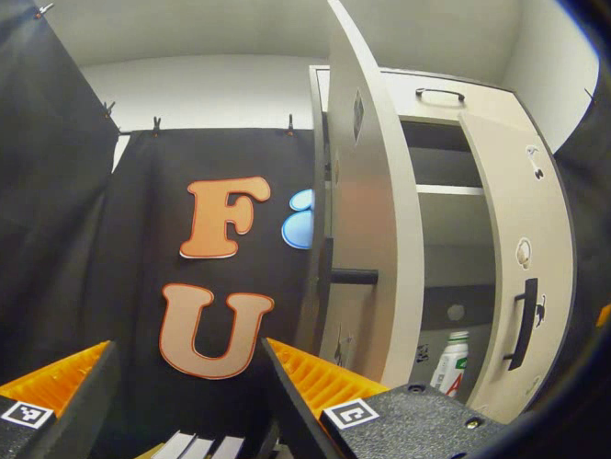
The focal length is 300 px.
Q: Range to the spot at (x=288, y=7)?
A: Depth: 137.1 cm.
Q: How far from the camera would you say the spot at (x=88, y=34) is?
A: 123.6 cm or so.
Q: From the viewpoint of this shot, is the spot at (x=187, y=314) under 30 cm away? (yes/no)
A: No
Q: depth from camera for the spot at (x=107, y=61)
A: Looks like 155.5 cm.
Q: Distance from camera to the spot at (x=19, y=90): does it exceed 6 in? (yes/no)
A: Yes
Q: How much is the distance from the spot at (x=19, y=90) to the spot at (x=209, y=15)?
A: I'd say 160.4 cm.
